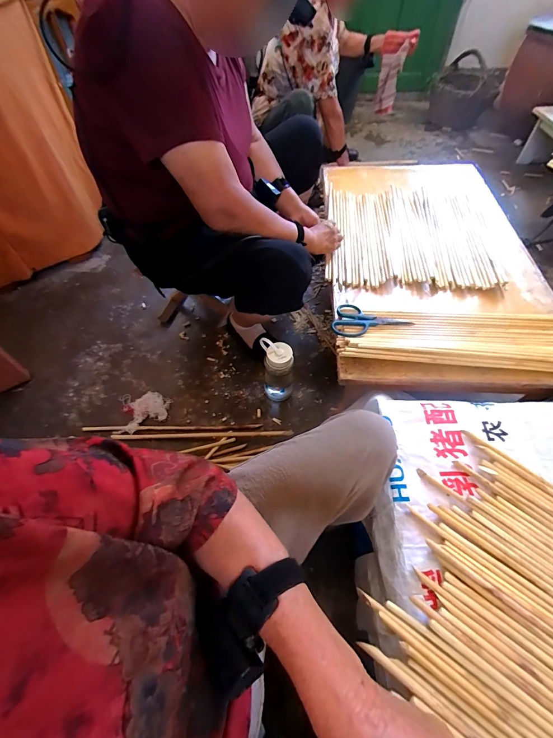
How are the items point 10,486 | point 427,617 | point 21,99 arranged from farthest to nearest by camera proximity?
point 21,99, point 427,617, point 10,486

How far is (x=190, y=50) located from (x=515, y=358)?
0.812m

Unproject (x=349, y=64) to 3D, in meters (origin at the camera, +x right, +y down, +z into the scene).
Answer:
(0.283, -1.181, 1.248)

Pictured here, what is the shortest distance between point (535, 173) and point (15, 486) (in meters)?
1.979

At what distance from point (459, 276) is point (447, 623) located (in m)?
0.719

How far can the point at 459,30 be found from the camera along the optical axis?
4.994ft

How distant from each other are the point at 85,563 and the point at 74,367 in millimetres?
954

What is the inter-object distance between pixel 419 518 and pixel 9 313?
1.441 meters

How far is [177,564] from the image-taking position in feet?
0.818

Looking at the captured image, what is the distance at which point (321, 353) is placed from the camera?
39.43 inches

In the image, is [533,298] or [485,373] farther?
[533,298]

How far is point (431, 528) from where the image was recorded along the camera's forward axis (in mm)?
454

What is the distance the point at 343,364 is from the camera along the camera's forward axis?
27.02 inches

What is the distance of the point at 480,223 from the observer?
89.7 cm

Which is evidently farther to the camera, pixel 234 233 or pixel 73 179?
pixel 73 179

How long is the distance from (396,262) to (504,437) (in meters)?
0.496

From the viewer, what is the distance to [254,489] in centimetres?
42.8

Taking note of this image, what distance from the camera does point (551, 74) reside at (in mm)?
1371

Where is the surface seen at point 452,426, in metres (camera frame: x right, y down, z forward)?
(0.296, 0.097, 0.541)

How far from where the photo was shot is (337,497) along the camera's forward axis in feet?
1.367

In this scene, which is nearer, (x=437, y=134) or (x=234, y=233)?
(x=234, y=233)

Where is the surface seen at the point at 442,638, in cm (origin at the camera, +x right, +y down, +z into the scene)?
(19.7, 31.9, 38.1)

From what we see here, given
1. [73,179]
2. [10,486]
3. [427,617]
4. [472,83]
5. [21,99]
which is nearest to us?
[10,486]
